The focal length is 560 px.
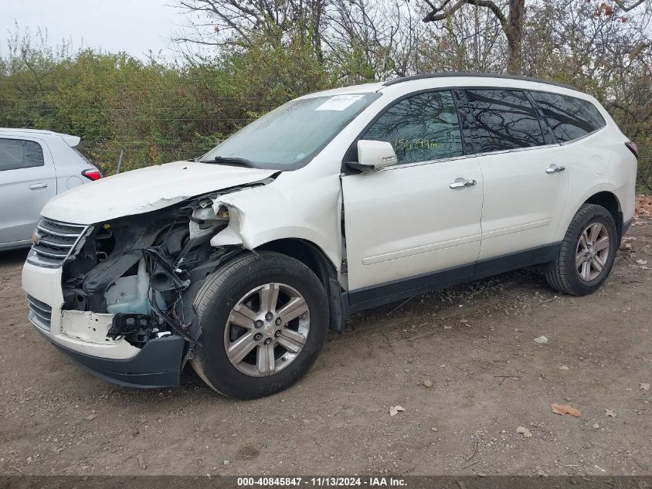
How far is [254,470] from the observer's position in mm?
2732

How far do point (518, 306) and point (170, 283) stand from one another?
3.13m

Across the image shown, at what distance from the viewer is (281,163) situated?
11.9 ft

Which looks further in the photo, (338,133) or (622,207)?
(622,207)

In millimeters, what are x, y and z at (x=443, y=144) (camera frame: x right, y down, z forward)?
(849, -718, 4071)

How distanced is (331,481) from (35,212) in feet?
17.4

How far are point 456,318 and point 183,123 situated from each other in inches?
279

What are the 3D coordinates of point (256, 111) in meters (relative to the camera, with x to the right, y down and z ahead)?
(-1.17, -2.26, 9.59)

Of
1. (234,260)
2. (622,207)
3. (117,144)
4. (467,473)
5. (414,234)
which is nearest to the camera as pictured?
(467,473)

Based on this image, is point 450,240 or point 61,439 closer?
point 61,439

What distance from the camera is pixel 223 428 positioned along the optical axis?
3.10m

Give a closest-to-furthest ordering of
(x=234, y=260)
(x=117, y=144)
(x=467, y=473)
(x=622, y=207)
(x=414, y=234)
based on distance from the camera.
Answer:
(x=467, y=473) → (x=234, y=260) → (x=414, y=234) → (x=622, y=207) → (x=117, y=144)

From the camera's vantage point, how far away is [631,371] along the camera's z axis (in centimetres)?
370

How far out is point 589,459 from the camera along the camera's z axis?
2774mm

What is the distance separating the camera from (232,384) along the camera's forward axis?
3226 mm

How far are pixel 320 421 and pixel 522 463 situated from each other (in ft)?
3.50

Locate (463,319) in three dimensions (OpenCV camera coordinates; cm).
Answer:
(113, 61, 463)

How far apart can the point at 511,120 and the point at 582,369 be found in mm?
1977

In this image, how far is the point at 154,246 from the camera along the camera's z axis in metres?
3.38

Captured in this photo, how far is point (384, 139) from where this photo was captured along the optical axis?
12.5ft

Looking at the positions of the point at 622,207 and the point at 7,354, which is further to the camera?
the point at 622,207

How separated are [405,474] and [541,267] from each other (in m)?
2.99

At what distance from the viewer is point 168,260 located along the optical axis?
10.4ft
